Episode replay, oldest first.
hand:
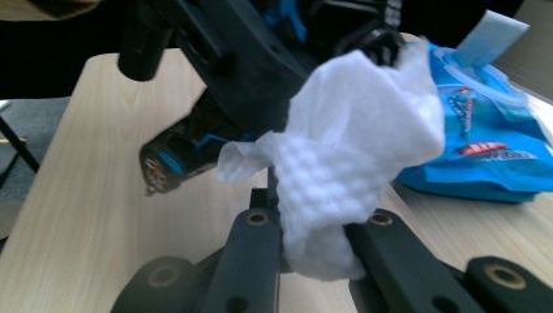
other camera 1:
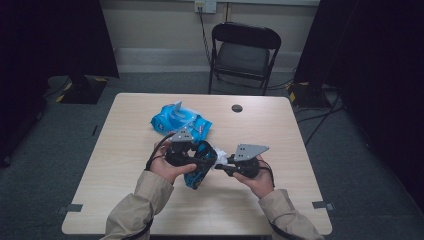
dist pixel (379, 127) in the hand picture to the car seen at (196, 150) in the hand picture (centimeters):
7.8
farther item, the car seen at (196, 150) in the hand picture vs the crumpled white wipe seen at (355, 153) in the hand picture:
car
